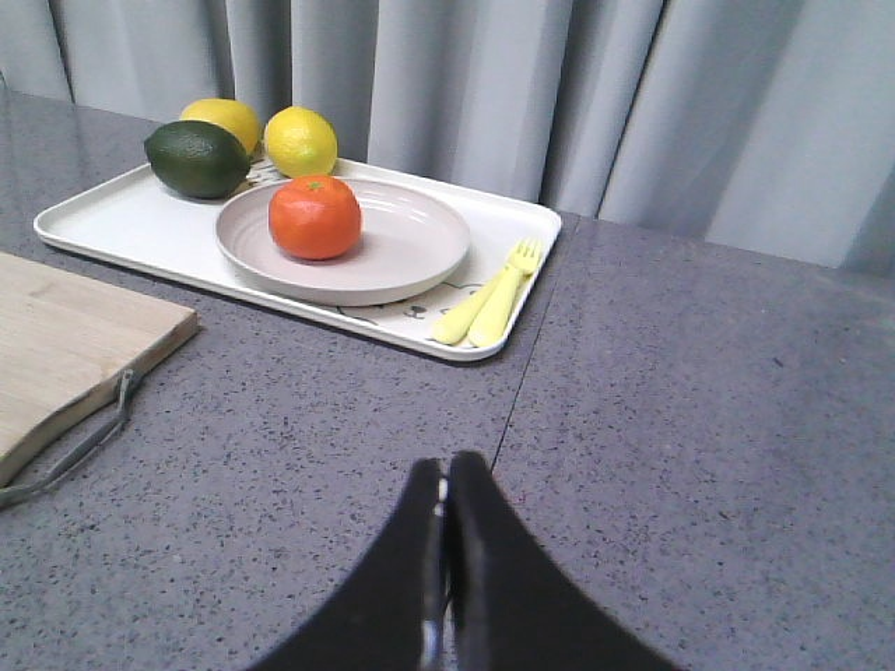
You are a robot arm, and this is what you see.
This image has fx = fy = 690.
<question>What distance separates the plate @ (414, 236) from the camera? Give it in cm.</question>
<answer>Depth: 59.9 cm.</answer>
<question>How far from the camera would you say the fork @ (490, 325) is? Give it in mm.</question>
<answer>It's about 474 mm away.</answer>
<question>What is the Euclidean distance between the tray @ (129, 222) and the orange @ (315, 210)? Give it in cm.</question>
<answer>I'd say 17.4 cm.</answer>
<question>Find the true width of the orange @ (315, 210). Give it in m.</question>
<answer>It's about 0.068 m across.</answer>
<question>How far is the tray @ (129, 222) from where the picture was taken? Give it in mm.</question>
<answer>Maybe 568 mm.</answer>
